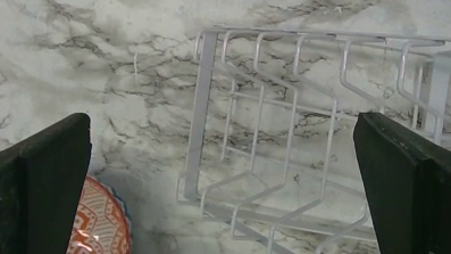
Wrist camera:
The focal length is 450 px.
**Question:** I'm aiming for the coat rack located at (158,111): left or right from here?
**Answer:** I can't find the coat rack in this picture.

